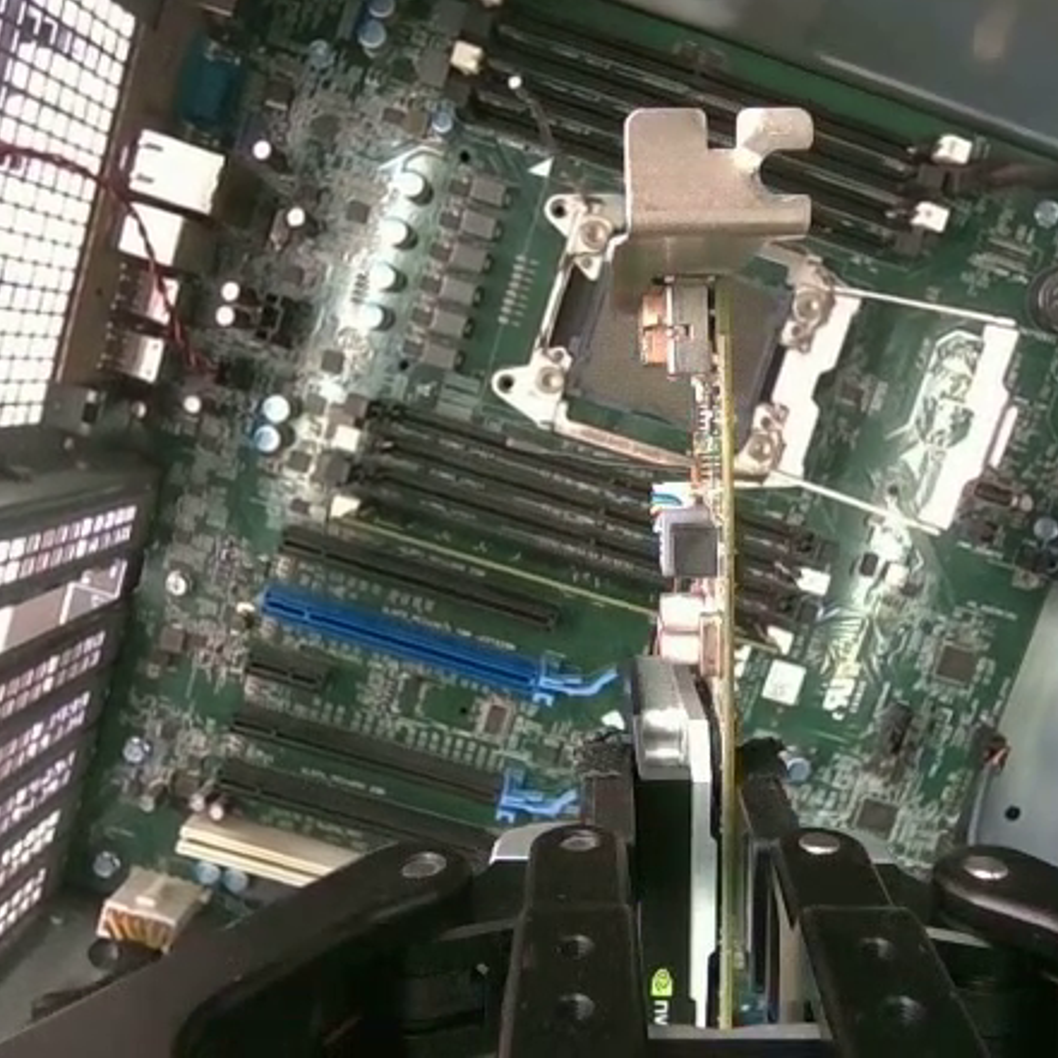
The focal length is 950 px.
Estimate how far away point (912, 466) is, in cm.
30.5
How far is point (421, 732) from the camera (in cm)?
31.1
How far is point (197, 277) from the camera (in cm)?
28.4
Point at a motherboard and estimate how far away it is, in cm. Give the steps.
Location: (418, 440)
Edges: (164, 372), (1020, 656)
Size in the image = sqrt((1020 - 164)**2 + (656 - 372)**2) = 902 px
Physical size ~ 29.0 cm
Depth = focal length * physical size / size in the image = 950 * 29.0 / 902 = 30.5 cm
